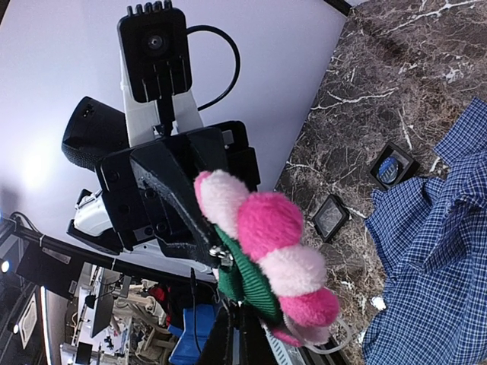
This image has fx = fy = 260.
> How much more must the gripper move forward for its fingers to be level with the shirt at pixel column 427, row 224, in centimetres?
Looks like 12.1 cm.
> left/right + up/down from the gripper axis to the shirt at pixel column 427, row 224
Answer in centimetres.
Shift 20.1 cm to the right and 4.9 cm down.
